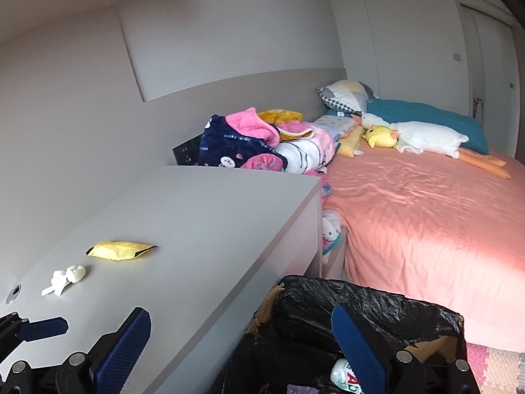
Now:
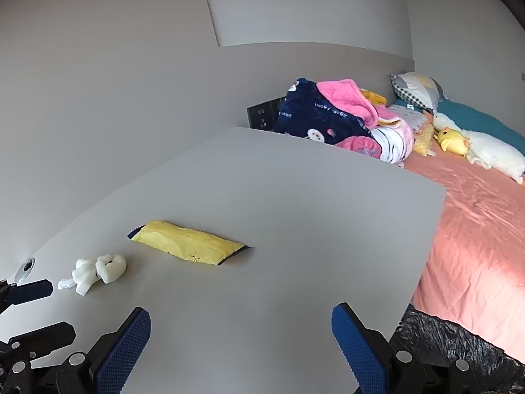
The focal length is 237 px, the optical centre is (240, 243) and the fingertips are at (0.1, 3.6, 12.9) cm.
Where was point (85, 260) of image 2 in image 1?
[59, 271]
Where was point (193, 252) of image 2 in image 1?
[123, 253]
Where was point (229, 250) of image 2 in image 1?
[142, 248]
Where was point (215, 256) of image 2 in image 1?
[133, 252]
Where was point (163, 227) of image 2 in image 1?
[106, 243]
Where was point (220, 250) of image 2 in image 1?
[136, 249]
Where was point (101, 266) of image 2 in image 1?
[69, 273]
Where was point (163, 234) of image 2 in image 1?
[106, 247]
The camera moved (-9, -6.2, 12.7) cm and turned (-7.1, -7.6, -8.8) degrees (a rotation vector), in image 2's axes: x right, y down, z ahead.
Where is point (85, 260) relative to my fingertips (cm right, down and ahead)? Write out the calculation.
Same point in image 1: (59, 271)
Lens distortion: too large to triangulate
Depth ≈ 24.3 cm
Right of the camera ≈ -18.9 cm
Down from the camera ≈ 2.0 cm
Offset = (right, down, depth) − fingertips = (-18.9, 2.0, 24.3) − (0.1, 3.6, 12.9) = (-19.0, -1.6, 11.4) cm
Would the fingertips close on that exact spot? no
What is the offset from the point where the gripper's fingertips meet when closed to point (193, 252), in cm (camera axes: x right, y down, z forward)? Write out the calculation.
Same point in image 1: (123, 253)
Lens distortion: significant, but it mostly cancels in the depth
With the camera's turn undone = (123, 253) rotated by (7.1, 7.6, 8.8) degrees = (161, 209)
Parallax in y = 209 − 252 = -43 px
Pixels from centre = 209 − 243 = -34 px
Depth = (focal length × move down − pixels from centre × move ahead) / parallax = (237 × (-6.2) − (-34) × 12.7) / (-43) = (-1469.4 − (-431.8)) / (-43) = -1037.6 / (-43) = 24.1 cm
Right of the camera ≈ -4.9 cm
Down from the camera ≈ 0.8 cm
Offset = (right, down, depth) − fingertips = (-4.9, 0.8, 24.1) − (0.1, 3.6, 12.9) = (-5.0, -2.8, 11.2) cm
Would the fingertips close on that exact spot? no
